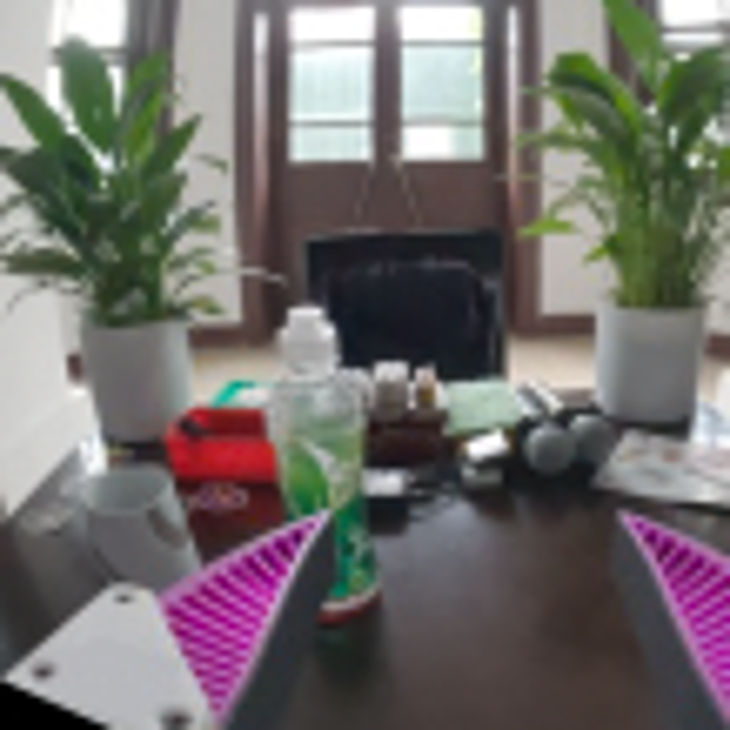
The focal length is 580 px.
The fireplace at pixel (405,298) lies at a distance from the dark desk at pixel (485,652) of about eighty-seven centimetres.
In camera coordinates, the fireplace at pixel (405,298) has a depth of one hundred seventeen centimetres.
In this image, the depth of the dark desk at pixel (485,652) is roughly thirty-seven centimetres.
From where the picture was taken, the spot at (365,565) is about forty-two centimetres away.
